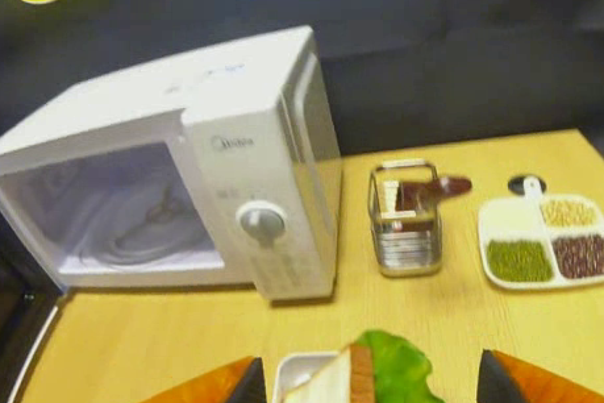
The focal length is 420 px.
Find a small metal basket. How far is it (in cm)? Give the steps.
Position in the image: (405, 228)
Edges: (370, 220), (439, 215)
Apparent size = sqrt((439 - 370)^2 + (220 - 215)^2) = 69 px
Actual size: about 6.8 cm
Distance = focal length * actual size / apparent size = 420 * 6.8 / 69 = 41.4 cm
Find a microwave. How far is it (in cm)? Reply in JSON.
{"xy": [42, 215], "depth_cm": 42.0}
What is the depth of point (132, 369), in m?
0.373
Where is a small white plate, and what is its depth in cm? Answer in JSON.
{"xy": [300, 364], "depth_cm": 33.6}
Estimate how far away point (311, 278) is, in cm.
40.5
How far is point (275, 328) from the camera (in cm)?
41.2
